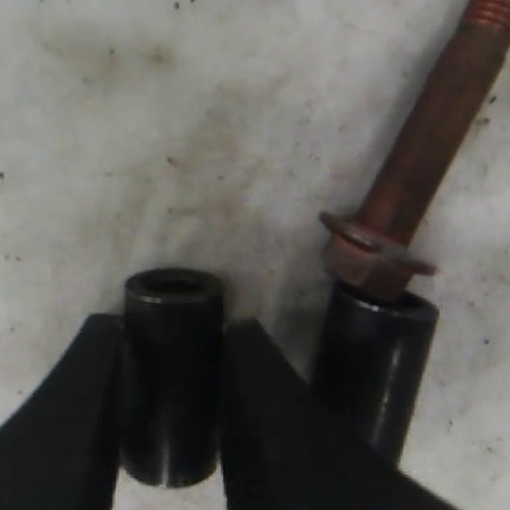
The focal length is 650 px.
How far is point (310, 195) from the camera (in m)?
0.12
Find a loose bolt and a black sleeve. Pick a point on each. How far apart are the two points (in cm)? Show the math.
Loose bolt: pixel (438, 110), depth ≈ 10.7 cm
Black sleeve: pixel (171, 404), depth ≈ 10.9 cm
Difference across the image ≈ 6.5 cm
Depth difference = 10.9 − 10.7 = 0.2 cm
Straight-line distance = √(difference across the image² + depth difference²) = √(6.5² + 0.2²) = 6.5 cm
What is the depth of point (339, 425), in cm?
8.0
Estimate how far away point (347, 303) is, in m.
0.11
